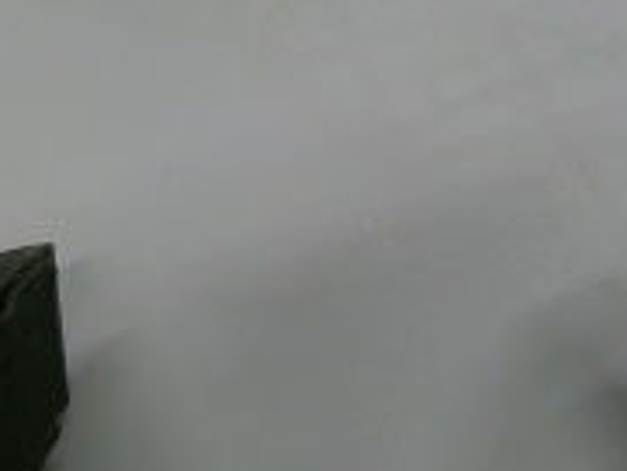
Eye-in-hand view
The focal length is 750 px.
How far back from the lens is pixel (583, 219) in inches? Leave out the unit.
4.7
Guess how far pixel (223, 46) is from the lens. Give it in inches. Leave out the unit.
5.3
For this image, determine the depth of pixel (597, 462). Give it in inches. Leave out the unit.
4.0
